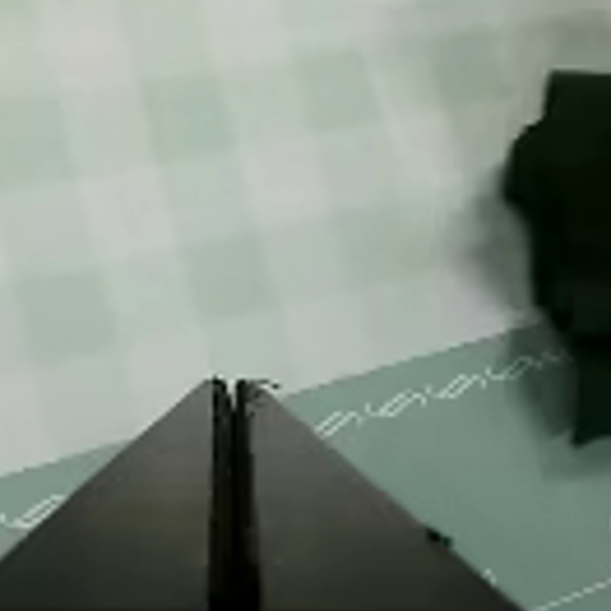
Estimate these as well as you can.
1. What depth does the camera see the point at column 381, row 465 at?
1) 42.1 inches
2) 20.5 inches
3) 29.4 inches
4) 60.4 inches
2)
2. From where this photo was taken, how far away is the point at column 437, row 377?
1) 45.4 inches
2) 21.1 inches
2)
3. Report the depth value at the point at column 335, row 317.
1) 9.7 inches
2) 20.5 inches
2)
